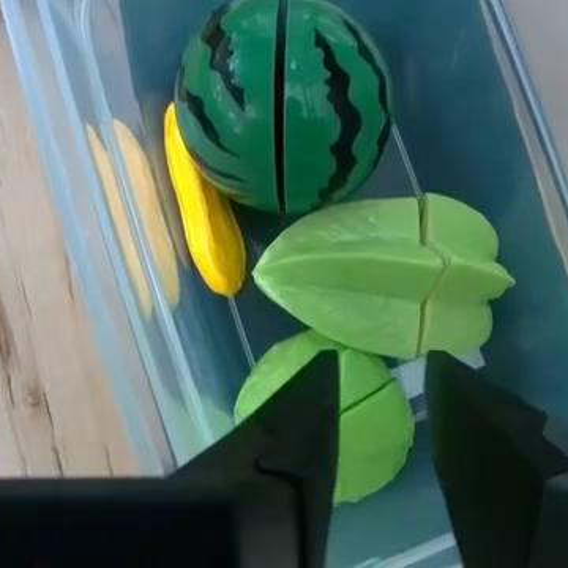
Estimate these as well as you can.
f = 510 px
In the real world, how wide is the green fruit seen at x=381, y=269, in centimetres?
4.6

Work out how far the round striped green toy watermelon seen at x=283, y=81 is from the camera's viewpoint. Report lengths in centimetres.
12.4

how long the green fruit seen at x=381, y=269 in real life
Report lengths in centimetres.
7.3

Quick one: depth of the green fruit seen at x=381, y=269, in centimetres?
14.3

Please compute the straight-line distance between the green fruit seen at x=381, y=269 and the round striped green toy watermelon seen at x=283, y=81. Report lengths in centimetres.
5.5

